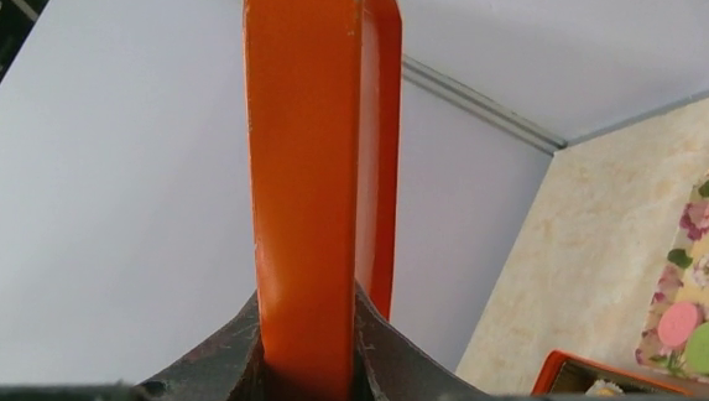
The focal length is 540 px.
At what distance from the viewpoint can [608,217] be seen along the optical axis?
708mm

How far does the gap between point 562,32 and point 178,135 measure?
621mm

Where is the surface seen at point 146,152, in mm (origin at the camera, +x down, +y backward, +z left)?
(-82, -911, 361)

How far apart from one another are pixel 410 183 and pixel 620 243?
0.388 metres

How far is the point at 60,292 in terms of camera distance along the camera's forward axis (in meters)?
0.873

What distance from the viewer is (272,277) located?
9.1cm

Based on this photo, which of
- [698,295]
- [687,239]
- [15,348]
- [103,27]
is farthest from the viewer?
[103,27]

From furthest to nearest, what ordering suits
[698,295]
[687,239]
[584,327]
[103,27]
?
1. [103,27]
2. [584,327]
3. [687,239]
4. [698,295]

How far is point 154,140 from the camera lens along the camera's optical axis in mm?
914

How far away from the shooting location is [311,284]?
90mm

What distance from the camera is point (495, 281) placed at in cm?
96.5

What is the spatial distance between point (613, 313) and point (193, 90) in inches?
28.71

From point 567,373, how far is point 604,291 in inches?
5.07

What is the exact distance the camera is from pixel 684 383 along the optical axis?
46.0 centimetres

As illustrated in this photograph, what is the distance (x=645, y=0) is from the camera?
22.21 inches

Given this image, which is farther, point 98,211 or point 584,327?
point 98,211

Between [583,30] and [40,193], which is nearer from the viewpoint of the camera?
[583,30]

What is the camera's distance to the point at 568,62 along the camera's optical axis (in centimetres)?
74.1

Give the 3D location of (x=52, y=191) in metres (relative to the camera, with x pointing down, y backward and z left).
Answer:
(-0.016, -0.887, 0.518)

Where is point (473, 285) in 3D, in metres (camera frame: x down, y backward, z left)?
(0.151, -0.960, -0.209)

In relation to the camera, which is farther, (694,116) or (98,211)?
(98,211)

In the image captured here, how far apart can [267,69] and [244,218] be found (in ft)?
2.817

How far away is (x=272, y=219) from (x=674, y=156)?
0.676 m
